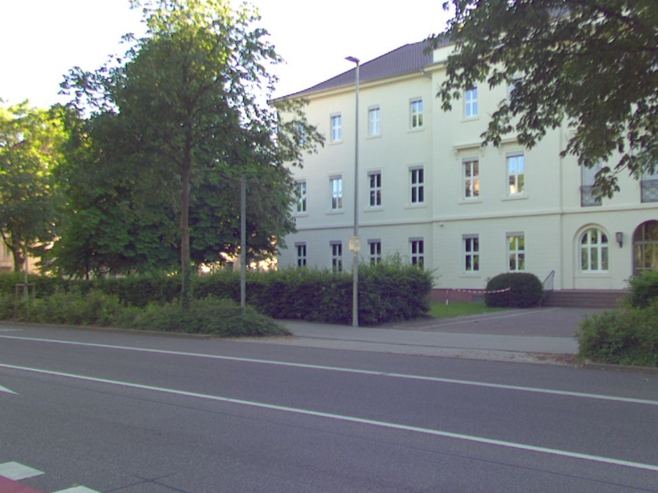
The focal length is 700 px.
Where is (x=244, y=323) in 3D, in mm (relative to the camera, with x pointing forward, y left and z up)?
(18852, 2276, -2027)

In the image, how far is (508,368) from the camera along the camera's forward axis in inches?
476

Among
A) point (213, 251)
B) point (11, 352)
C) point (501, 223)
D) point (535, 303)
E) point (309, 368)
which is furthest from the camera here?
point (213, 251)

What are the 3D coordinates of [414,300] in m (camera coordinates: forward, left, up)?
(24.19, -3.00, -1.82)

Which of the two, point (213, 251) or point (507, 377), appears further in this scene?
point (213, 251)

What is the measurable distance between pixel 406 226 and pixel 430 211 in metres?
1.85

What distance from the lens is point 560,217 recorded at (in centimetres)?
3427

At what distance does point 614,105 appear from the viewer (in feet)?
40.9

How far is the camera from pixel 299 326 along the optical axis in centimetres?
2241

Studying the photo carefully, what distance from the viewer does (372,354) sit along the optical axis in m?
14.7

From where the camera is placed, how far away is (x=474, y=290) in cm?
3724

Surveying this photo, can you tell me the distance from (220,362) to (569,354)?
292 inches

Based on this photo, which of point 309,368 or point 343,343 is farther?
point 343,343

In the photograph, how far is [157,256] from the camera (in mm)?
32923

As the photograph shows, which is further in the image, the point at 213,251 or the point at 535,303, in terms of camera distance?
the point at 213,251

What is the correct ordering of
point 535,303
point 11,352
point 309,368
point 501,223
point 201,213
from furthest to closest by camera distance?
point 501,223, point 201,213, point 535,303, point 11,352, point 309,368

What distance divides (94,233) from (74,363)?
24.0m

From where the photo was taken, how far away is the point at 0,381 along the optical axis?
993 centimetres

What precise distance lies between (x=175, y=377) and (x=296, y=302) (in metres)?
13.8

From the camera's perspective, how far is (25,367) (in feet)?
38.3

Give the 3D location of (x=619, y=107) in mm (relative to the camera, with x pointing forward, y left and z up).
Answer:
(12406, -5175, 2404)

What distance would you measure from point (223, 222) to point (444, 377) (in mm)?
23966

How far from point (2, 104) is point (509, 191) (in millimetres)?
34144
